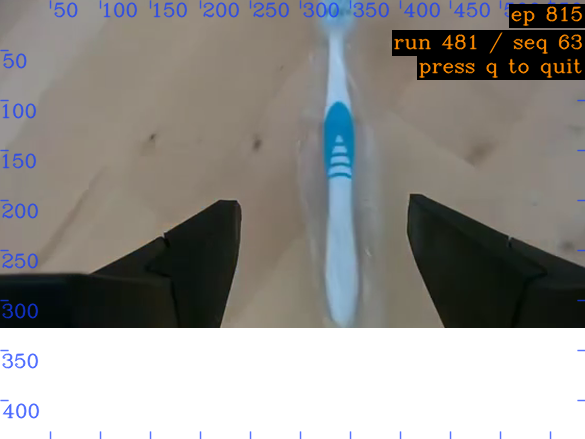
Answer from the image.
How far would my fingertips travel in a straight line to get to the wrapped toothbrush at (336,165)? 35mm
